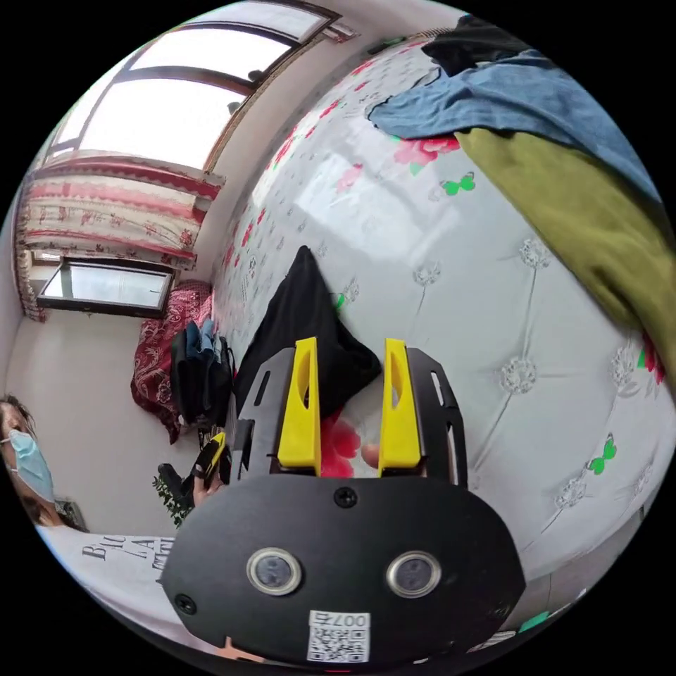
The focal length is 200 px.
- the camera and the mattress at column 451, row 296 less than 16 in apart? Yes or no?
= Yes
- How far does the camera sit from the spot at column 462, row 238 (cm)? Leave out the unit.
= 16.8
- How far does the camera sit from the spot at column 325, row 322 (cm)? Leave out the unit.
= 28.2
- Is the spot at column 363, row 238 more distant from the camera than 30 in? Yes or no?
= No
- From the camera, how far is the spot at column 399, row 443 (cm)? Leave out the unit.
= 6.3
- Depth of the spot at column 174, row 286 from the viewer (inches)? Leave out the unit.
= 54.4
